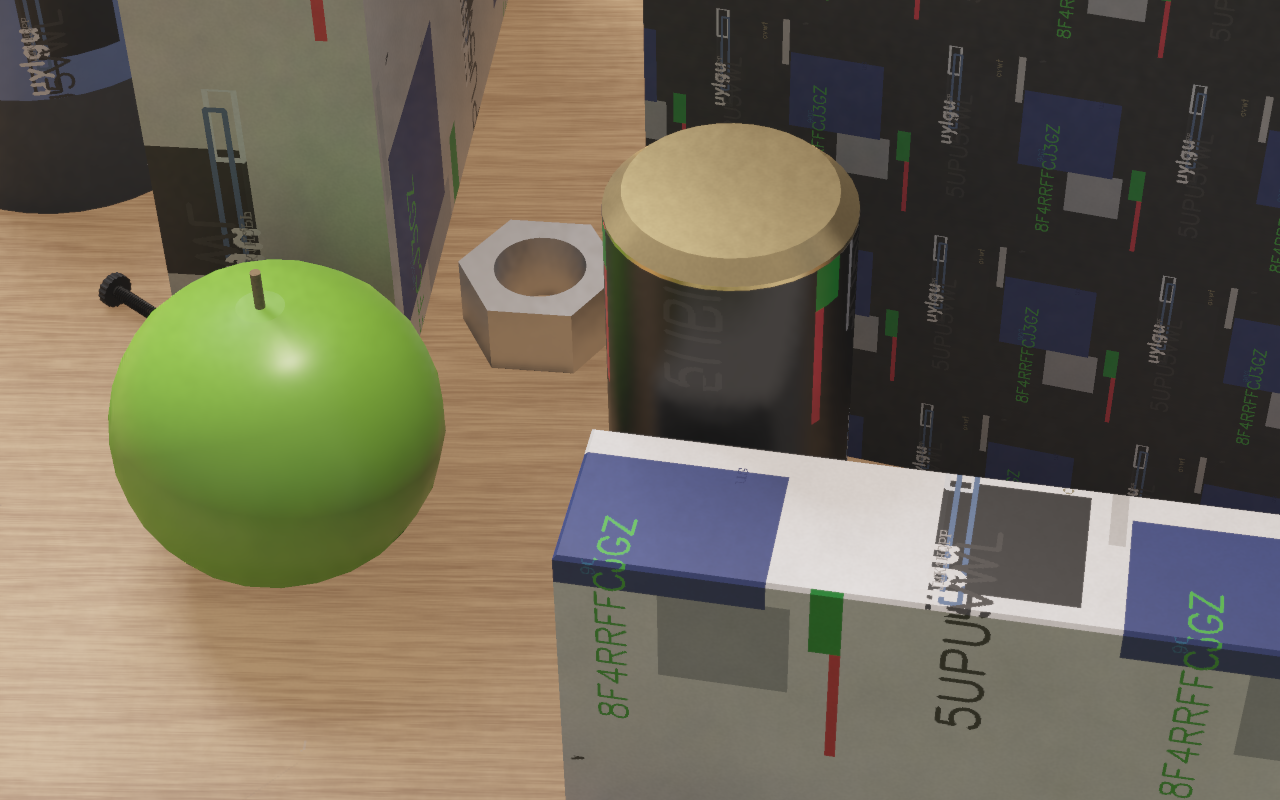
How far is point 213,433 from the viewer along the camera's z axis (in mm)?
575

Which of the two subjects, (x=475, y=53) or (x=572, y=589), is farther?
(x=475, y=53)

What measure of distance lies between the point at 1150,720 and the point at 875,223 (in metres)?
0.151

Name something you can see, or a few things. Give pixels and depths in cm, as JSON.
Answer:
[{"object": "bolt", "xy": [122, 294], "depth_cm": 69.8}]

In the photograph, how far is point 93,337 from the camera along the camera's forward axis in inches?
27.34

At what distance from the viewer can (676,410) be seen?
0.529m

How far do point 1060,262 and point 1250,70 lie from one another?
0.230ft

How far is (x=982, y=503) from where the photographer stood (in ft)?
1.684

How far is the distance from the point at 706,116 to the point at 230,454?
0.135 metres

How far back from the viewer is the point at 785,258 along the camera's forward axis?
50.5cm

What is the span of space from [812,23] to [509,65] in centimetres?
23.2

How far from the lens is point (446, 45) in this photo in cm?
70.5

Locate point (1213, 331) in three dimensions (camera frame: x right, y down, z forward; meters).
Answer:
(0.133, -0.016, 0.592)

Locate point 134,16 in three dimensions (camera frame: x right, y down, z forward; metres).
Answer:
(-0.119, -0.090, 0.601)

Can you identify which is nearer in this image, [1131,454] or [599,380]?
[1131,454]

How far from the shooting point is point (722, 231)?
51.0 cm

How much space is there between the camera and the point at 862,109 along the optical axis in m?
0.580

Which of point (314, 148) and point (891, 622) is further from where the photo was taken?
point (314, 148)
